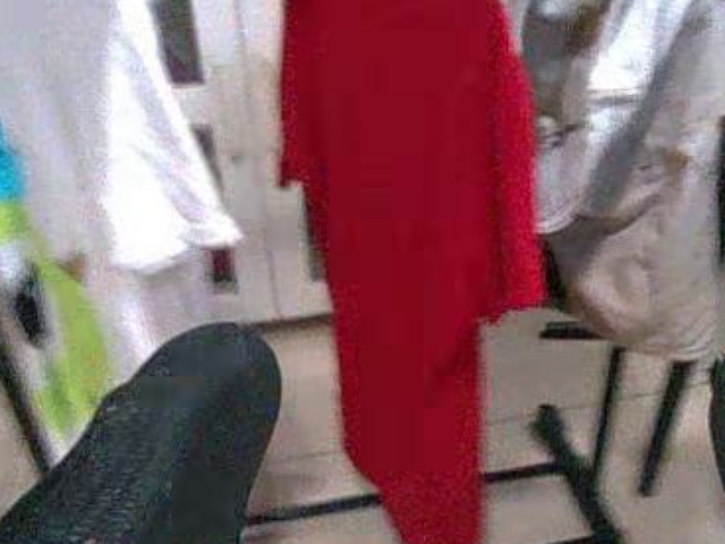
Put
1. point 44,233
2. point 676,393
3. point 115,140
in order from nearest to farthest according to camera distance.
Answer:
point 115,140, point 44,233, point 676,393

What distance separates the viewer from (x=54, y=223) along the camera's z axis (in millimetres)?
743

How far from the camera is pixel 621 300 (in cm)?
80.8

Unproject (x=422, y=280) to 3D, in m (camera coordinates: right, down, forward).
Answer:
(0.058, 0.009, 0.754)

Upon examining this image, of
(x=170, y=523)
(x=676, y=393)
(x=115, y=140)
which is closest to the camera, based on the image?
(x=170, y=523)

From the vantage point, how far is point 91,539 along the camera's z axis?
0.206ft

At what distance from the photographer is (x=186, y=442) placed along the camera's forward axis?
0.241 ft

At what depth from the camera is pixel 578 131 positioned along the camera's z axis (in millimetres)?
656

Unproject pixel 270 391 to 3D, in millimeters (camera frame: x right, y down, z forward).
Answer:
(-11, 15, 99)

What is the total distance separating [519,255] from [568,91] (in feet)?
0.513

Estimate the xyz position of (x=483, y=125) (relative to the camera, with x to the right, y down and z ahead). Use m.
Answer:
(0.098, -0.117, 0.641)

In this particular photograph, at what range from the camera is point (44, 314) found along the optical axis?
0.812 meters

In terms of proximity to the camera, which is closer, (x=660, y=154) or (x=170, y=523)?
(x=170, y=523)

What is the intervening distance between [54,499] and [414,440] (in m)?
0.814

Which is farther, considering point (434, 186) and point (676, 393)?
point (676, 393)

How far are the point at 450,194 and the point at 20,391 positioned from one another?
1.524 ft

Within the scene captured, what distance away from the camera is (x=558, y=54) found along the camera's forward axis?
69.7 centimetres

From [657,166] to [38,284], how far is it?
60.3cm

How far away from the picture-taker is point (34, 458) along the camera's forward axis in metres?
0.846

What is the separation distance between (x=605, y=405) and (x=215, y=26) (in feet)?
2.396

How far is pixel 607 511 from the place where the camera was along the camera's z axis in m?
1.026

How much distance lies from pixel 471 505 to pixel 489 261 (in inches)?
12.85

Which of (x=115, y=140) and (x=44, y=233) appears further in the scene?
(x=44, y=233)
